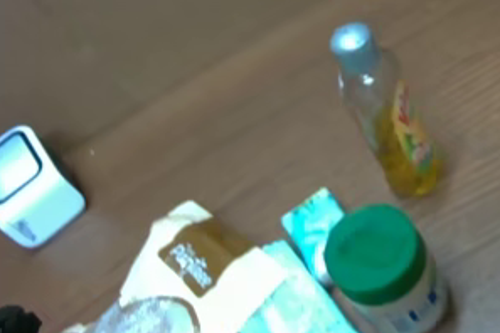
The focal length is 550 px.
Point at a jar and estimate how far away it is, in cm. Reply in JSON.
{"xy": [379, 259], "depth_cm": 35.1}
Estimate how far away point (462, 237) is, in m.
0.430
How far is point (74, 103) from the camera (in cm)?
73.1
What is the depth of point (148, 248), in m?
0.495
